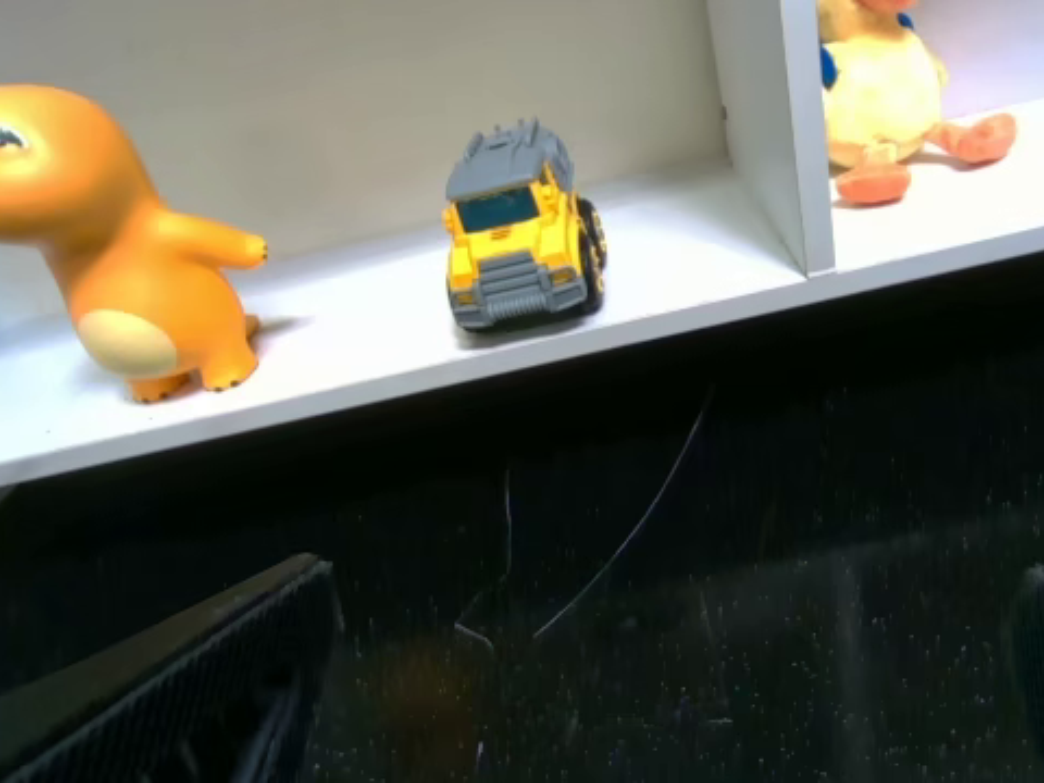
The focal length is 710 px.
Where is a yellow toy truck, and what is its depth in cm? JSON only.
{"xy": [527, 259], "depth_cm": 28.1}
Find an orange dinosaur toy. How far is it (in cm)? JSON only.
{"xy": [53, 192], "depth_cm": 26.5}
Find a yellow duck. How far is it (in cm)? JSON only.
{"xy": [886, 120], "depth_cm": 33.6}
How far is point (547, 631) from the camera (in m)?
0.289
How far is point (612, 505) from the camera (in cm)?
34.7
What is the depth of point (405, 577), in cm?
33.4
